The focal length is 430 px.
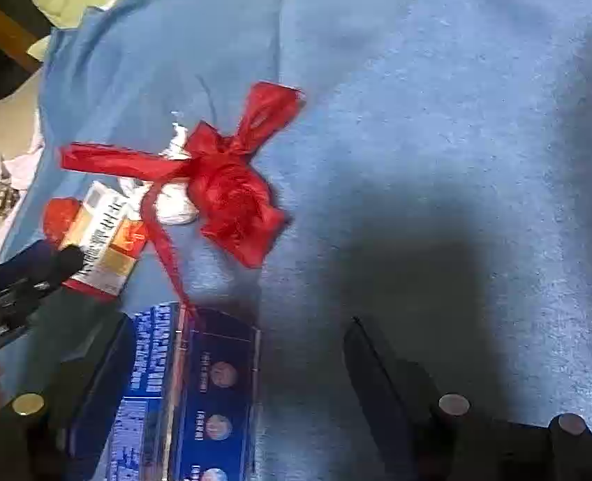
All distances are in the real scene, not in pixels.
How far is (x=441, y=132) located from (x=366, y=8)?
0.453 ft

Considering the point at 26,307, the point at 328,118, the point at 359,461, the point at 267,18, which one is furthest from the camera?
the point at 267,18

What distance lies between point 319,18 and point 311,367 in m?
0.262

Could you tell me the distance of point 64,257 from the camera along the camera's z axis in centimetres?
24.0

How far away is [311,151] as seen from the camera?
24.5 cm

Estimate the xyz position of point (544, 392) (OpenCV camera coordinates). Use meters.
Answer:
(0.094, 0.058, 0.134)

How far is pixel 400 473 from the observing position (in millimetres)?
78

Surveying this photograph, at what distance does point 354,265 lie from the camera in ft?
0.666

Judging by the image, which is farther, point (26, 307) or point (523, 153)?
point (26, 307)

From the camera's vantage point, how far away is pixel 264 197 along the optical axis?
228mm

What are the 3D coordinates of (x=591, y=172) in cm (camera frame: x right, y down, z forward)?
(13.3, -2.6, 15.6)

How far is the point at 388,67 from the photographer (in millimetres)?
243

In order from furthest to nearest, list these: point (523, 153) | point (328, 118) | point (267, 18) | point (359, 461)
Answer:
point (267, 18) > point (328, 118) > point (523, 153) > point (359, 461)

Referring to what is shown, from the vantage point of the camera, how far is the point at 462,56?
21.7cm

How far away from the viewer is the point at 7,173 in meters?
0.731

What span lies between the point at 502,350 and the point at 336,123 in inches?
6.16

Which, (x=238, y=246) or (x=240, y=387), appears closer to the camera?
(x=240, y=387)

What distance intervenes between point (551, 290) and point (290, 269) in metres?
0.126

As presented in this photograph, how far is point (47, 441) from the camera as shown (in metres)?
0.066

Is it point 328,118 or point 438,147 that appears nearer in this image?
point 438,147

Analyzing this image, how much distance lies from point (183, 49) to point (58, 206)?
9.51 inches

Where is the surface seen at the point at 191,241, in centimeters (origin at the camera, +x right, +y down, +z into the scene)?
(-6.7, 0.1, 27.1)
